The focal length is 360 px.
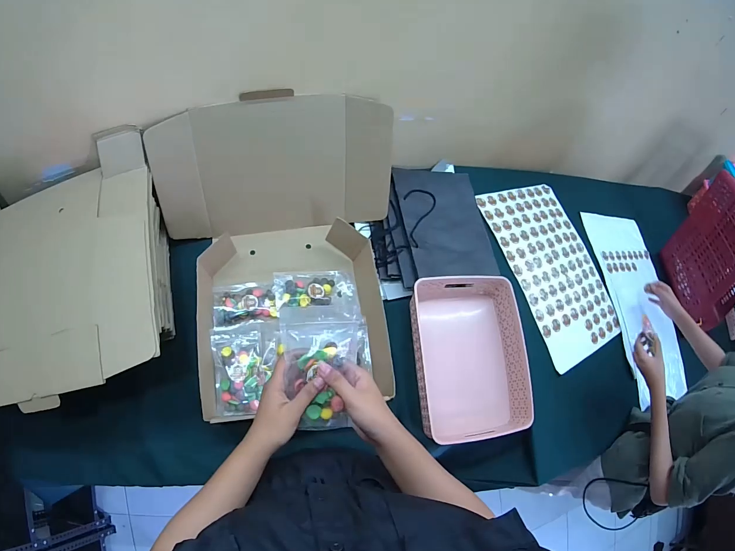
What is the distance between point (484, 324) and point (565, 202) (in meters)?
0.527

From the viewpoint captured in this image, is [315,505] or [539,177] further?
[539,177]

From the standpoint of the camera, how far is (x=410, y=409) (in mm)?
676

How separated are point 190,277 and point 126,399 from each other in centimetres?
29.5

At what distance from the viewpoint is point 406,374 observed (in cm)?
71.6

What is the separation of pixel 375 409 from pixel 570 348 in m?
0.598

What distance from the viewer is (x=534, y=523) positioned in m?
1.261

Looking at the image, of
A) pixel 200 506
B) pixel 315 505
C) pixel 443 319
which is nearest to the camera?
pixel 315 505

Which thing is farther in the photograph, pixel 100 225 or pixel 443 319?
pixel 443 319

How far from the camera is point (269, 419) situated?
40.2 centimetres

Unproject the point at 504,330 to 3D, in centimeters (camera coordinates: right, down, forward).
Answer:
(30.5, 11.4, 75.1)

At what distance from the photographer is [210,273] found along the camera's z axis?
69.4cm

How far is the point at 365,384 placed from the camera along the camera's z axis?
0.437 metres

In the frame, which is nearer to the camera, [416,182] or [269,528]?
[269,528]

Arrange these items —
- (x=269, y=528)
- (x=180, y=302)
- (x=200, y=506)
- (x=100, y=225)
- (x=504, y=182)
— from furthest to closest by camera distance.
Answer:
(x=504, y=182) → (x=180, y=302) → (x=100, y=225) → (x=200, y=506) → (x=269, y=528)

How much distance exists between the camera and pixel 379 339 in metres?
0.650

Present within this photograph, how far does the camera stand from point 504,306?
0.756 metres

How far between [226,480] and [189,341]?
0.363 m

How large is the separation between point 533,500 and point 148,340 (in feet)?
5.567

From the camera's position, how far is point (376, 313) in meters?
0.661

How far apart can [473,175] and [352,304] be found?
48.6 centimetres

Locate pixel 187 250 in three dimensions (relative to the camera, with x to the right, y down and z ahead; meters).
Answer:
(-0.405, -0.064, 0.745)

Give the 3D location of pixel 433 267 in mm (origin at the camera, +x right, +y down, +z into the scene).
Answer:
(140, -17, 754)
